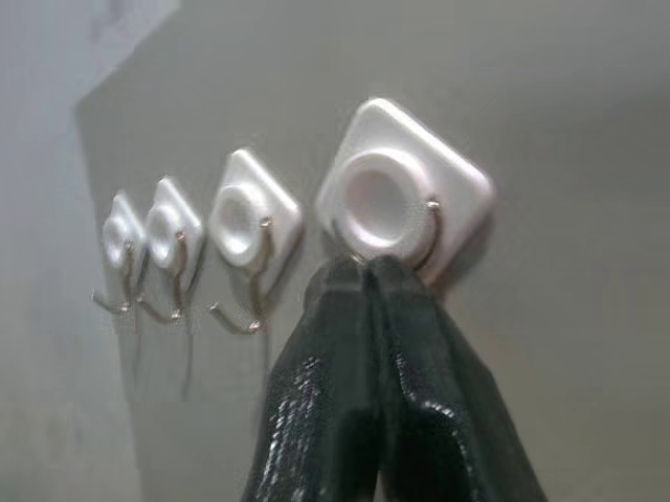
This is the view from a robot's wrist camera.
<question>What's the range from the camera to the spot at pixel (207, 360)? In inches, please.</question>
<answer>7.2</answer>
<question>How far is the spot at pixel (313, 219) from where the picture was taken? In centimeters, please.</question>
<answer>13.4</answer>
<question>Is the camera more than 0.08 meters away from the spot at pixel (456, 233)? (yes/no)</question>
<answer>yes</answer>
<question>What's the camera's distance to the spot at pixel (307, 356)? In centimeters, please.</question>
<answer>6.4</answer>
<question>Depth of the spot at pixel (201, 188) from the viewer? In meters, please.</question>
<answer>0.172</answer>
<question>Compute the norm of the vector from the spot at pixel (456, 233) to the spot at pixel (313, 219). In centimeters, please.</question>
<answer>4.9</answer>
